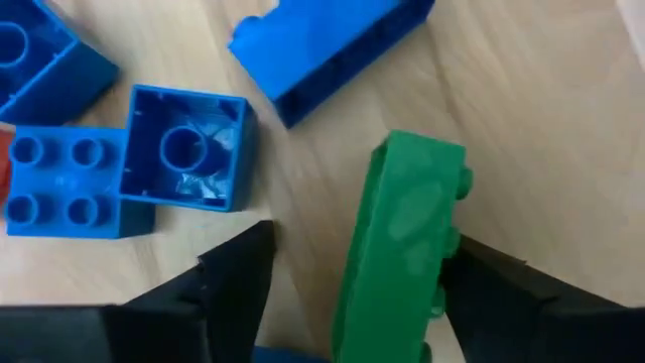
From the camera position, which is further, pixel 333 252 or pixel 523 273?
pixel 333 252

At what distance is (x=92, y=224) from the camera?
0.266 ft

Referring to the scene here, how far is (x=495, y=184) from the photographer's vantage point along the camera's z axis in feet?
0.328

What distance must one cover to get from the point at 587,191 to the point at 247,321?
0.107 meters

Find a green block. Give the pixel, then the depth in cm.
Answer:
[404,242], 6.8 cm

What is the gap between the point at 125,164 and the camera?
8.0 cm

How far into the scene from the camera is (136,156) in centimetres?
8.3

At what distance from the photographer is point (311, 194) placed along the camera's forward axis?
0.100 metres

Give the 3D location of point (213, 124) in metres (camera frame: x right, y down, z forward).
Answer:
(-0.031, -0.017, 0.091)

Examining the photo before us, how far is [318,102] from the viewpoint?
9.7 centimetres

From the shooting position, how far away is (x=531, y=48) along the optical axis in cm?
10.1

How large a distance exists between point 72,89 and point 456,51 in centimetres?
11.4

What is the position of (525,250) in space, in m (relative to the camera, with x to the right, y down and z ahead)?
(0.061, 0.020, 0.099)

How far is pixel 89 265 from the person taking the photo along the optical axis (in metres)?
0.100

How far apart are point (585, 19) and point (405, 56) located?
5.8 cm

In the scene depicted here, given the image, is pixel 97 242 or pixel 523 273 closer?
pixel 523 273

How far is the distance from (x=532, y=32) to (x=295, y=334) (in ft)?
0.391
